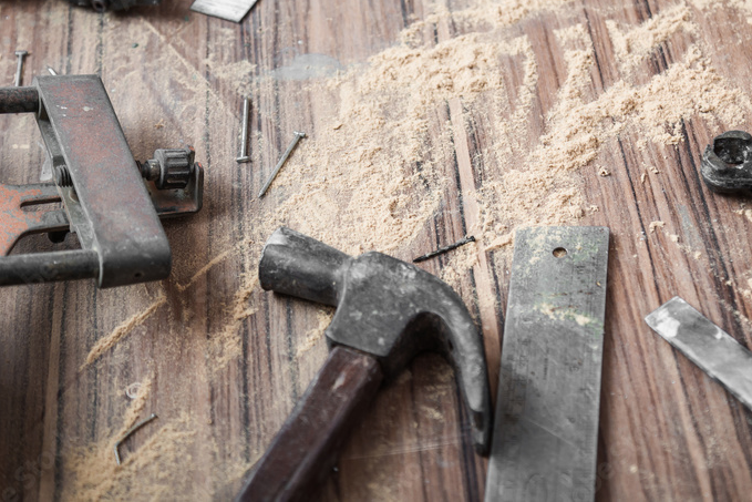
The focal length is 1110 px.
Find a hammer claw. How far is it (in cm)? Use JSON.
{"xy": [383, 316], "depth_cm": 46.4}
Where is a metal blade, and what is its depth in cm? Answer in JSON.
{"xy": [739, 370], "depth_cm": 47.0}
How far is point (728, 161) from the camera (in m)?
0.526
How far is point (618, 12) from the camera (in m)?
0.606
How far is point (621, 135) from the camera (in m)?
0.556
